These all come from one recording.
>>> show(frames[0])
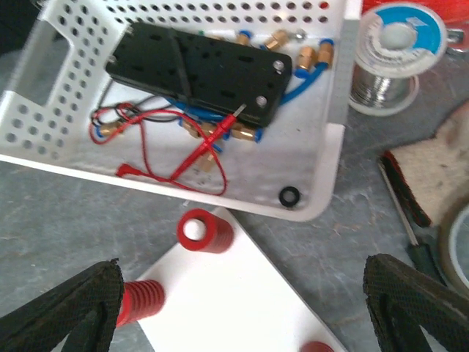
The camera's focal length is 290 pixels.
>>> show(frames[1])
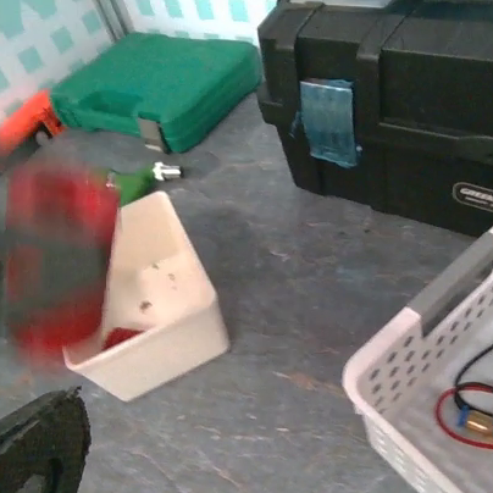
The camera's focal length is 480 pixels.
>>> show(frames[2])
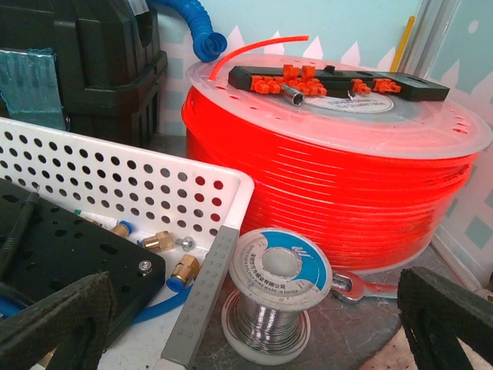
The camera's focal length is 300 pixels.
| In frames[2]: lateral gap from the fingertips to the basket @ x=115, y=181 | left 4.4in |
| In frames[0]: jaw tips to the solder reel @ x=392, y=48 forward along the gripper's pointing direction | 6.2in |
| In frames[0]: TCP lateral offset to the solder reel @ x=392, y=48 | right 4.5in |
